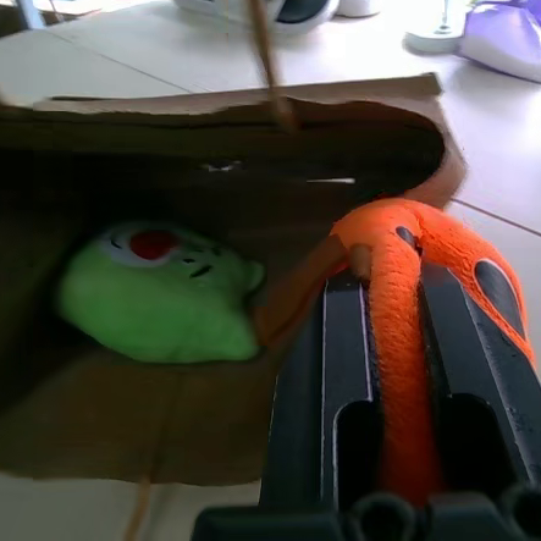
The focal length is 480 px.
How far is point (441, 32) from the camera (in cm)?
52.6
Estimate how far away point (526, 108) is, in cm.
43.5
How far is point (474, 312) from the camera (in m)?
0.073
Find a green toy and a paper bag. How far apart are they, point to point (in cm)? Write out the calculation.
Green toy: pixel (155, 292), depth: about 20.8 cm
Paper bag: pixel (29, 418), depth: about 19.0 cm
Difference in the image plane: about 6.6 cm
Depth difference = 20.8 - 19.0 = 1.8 cm
Straight-line distance = sqrt(difference in the image plane^2 + depth difference^2) = sqrt(6.6^2 + 1.8^2) = 6.8 cm
